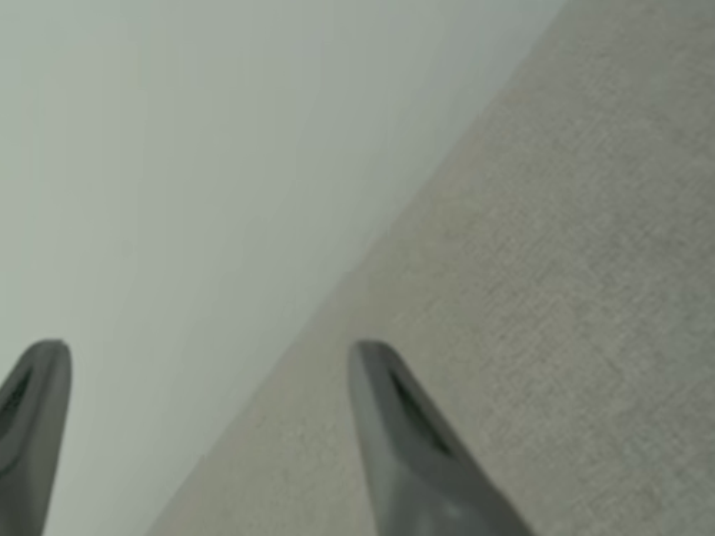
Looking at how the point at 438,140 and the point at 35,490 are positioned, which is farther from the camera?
the point at 438,140

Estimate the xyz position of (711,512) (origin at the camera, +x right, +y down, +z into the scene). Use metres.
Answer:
(0.088, 0.062, 0.191)

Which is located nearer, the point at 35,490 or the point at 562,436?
the point at 35,490

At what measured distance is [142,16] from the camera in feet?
1.744

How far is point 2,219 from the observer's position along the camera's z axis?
58.2cm

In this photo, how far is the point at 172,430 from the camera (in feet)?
2.318

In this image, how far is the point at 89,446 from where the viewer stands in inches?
27.68

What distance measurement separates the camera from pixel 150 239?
0.610 meters

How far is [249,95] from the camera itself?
0.570 m

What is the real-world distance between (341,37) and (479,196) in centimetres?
25.7

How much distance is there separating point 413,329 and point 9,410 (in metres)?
0.272

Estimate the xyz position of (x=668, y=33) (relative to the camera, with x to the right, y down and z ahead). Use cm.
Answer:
(11.9, -9.1, 31.0)

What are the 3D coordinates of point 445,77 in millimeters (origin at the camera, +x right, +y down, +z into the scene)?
(66, -149, 587)

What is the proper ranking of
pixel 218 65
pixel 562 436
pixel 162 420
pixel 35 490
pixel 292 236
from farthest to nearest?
pixel 162 420 > pixel 292 236 > pixel 218 65 > pixel 562 436 > pixel 35 490

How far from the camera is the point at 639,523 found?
0.663 feet

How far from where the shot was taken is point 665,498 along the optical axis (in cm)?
20.1

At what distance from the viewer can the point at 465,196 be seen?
1.233 feet

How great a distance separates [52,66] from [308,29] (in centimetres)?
20.5

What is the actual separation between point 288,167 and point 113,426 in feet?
1.095

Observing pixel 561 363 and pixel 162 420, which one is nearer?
pixel 561 363

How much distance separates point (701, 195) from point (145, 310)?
50.3 centimetres

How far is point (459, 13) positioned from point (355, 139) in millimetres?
119

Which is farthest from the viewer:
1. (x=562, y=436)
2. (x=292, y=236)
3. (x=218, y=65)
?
(x=292, y=236)
